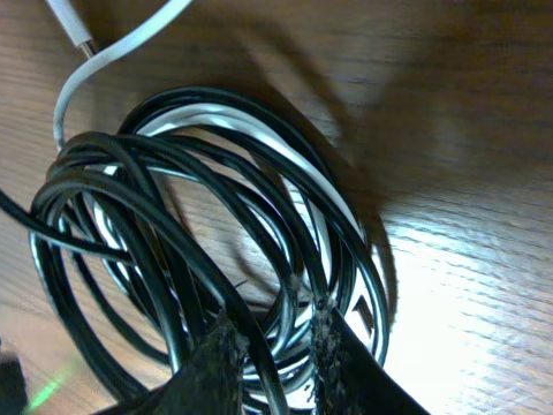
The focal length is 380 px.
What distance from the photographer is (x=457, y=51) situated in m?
0.08

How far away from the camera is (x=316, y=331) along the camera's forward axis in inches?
3.51

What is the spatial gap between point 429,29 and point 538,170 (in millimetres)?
41

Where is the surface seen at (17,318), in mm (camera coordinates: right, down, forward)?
(-176, 76, 250)

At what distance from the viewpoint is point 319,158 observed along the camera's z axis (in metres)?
0.11

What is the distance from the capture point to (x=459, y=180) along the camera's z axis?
9.5 centimetres

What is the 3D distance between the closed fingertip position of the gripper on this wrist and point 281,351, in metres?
0.03

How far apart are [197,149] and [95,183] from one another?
0.098 ft

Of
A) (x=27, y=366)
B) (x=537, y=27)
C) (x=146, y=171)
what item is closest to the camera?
(x=537, y=27)

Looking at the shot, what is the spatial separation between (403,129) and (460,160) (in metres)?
0.02

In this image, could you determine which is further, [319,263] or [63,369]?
[63,369]

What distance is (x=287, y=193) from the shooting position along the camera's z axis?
113 mm

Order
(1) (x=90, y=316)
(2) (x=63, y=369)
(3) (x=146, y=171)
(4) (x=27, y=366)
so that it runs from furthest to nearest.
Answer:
(4) (x=27, y=366) → (2) (x=63, y=369) → (1) (x=90, y=316) → (3) (x=146, y=171)

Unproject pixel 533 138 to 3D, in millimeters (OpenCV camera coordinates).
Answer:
(58, -15, 84)

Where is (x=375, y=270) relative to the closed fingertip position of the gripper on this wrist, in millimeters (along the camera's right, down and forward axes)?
(30, -16, 13)

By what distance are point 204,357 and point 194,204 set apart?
7.9 centimetres

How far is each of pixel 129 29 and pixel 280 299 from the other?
0.10m

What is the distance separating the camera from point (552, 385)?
0.11 metres

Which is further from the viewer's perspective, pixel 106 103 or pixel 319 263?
pixel 106 103

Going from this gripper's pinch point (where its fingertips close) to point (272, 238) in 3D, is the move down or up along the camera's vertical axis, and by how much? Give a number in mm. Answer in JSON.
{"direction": "up", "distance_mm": 26}

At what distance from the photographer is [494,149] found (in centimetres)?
8.8

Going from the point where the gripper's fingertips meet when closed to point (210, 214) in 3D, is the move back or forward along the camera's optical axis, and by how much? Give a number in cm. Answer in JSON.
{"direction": "forward", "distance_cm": 4.0}

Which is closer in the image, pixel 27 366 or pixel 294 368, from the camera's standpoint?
pixel 294 368

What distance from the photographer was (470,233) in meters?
0.10

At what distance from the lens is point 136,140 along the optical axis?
10.3 centimetres

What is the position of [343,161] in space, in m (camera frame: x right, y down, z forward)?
(0.019, -0.013, 0.105)
